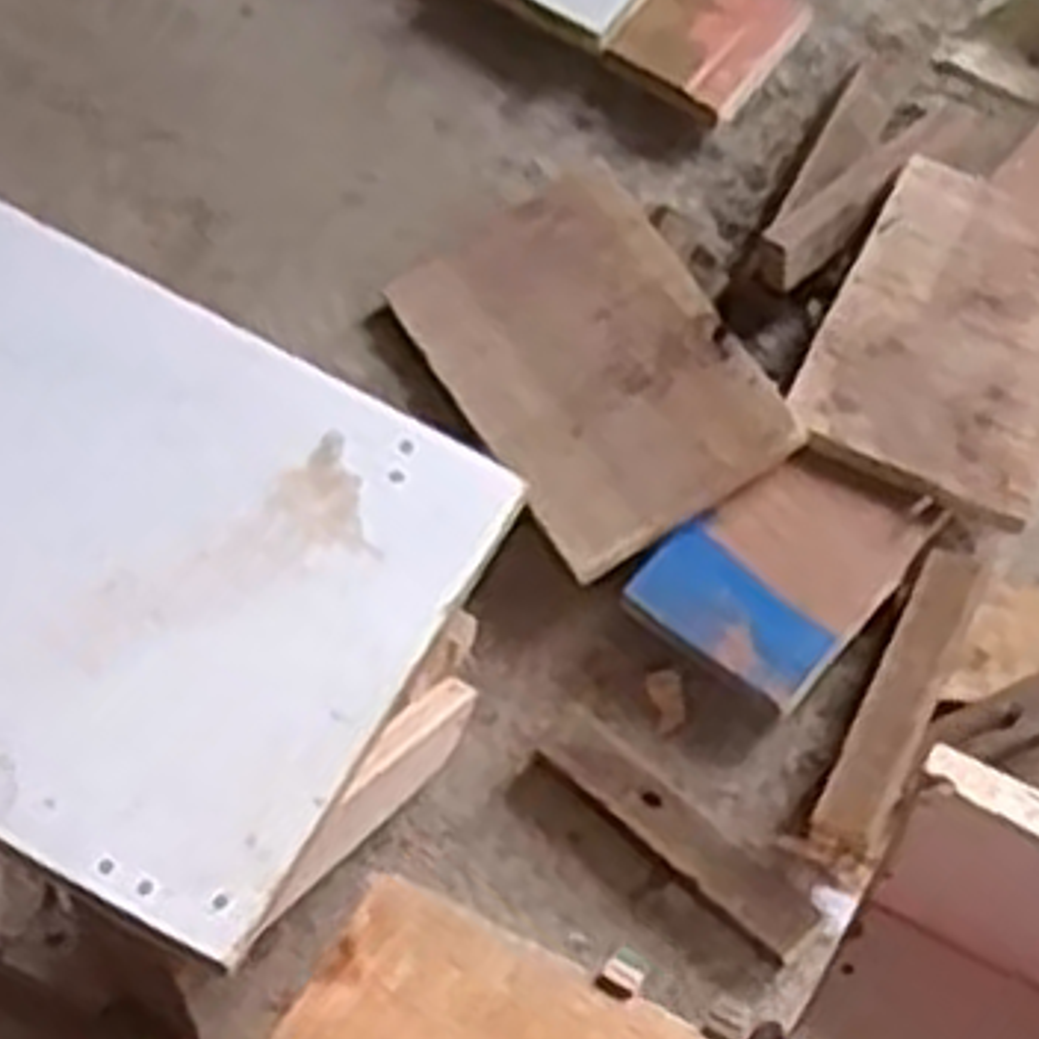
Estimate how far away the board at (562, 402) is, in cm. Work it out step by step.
Edges: (488, 219), (699, 517)
Real size ≈ 19.4 cm
Apparent size = √((699 − 488)² + (517 − 219)²) = 365 px
Focal length ≈ 1890 px
Distance = focal length × real size / apparent size = 1890 × 19.4 / 365 = 100.5 cm
